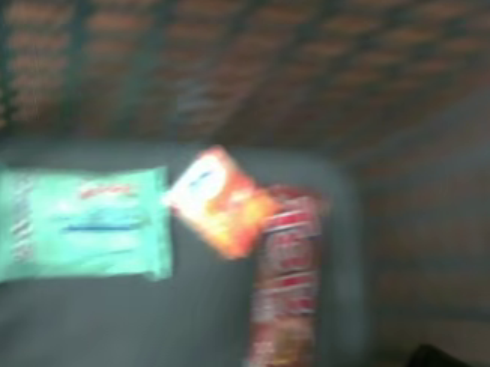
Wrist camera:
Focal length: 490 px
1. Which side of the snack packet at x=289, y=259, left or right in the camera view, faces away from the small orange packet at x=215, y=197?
right
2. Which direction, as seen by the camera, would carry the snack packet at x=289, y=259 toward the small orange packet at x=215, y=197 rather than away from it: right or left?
left
